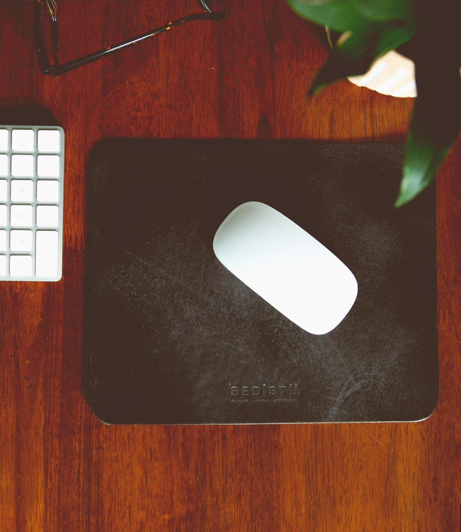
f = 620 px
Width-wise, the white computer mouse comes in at 59 mm.
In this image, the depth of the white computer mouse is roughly 460 mm.
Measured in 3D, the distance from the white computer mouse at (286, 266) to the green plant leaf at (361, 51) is 165 mm.
